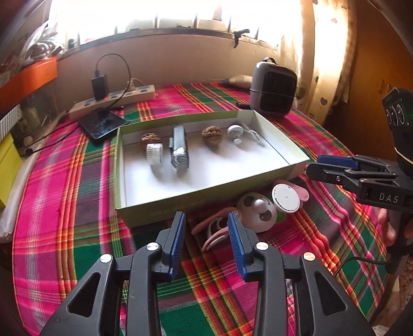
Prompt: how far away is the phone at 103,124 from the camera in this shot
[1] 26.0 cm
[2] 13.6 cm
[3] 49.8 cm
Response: [1]

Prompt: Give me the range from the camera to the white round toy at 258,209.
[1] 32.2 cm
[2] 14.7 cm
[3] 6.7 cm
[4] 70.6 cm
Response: [2]

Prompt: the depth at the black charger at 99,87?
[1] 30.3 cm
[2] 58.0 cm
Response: [1]

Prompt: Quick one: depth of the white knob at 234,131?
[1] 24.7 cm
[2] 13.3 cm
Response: [1]

